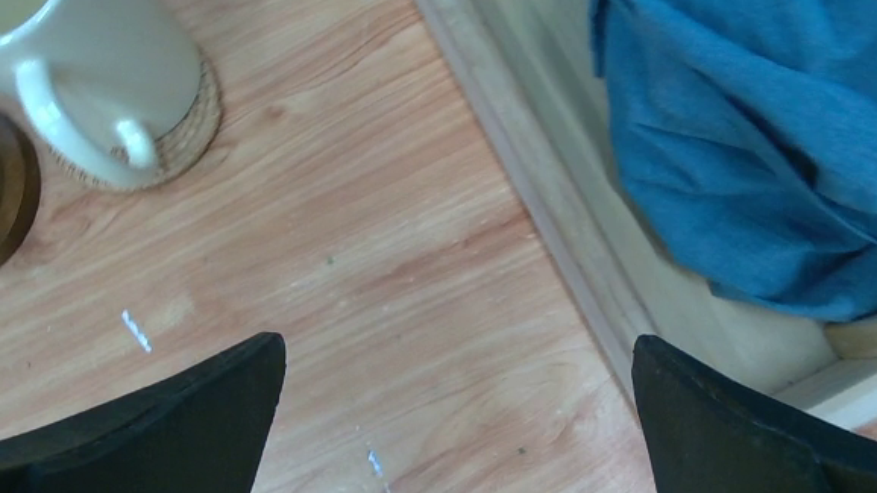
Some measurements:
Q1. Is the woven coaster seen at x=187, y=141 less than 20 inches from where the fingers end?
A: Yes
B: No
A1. A

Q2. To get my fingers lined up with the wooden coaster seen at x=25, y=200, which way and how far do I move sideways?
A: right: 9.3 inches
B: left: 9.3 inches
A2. B

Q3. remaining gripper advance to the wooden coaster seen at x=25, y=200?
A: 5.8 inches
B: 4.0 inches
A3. A

